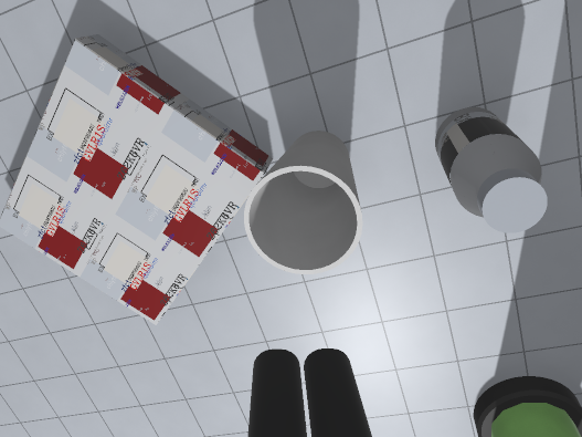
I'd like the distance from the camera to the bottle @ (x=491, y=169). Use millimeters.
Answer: 261 mm.
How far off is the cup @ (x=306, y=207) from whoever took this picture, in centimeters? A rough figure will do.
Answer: 36 cm.
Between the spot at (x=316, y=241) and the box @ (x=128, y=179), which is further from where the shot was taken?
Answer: The box @ (x=128, y=179).
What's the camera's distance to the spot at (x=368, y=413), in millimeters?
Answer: 476 mm.
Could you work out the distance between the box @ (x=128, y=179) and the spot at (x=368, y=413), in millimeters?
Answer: 314 mm.
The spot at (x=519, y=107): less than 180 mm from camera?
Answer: No.
